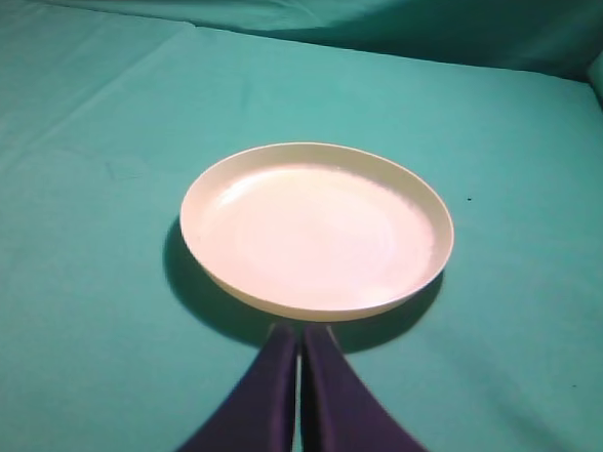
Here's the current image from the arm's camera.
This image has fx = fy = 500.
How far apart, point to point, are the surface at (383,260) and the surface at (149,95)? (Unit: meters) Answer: 0.32 m
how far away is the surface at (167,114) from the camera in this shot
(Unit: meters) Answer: 0.49 m
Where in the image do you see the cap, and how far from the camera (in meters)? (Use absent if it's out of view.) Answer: absent
